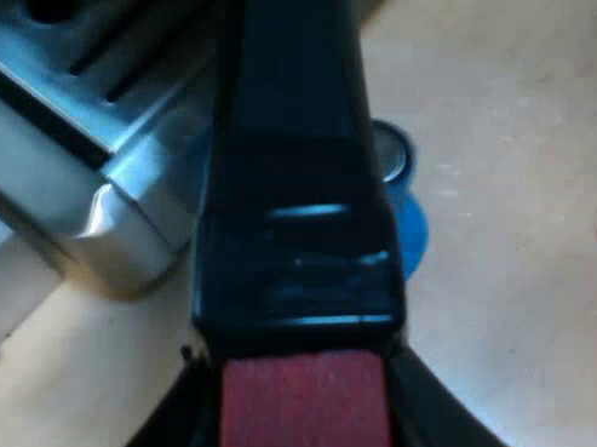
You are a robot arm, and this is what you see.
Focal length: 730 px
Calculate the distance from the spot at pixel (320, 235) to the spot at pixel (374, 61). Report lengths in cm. 22.7 cm.
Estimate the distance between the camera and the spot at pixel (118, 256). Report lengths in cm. 23.5 cm.
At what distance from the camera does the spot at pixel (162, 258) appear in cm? 25.0 cm.
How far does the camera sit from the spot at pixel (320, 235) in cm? 9.3 cm.
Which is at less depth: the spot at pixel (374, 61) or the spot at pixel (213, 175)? The spot at pixel (213, 175).
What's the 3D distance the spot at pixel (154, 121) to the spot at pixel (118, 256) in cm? 4.5 cm.
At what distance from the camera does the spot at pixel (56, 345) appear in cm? 26.1 cm.
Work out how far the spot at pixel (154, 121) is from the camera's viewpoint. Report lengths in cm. 23.2 cm.
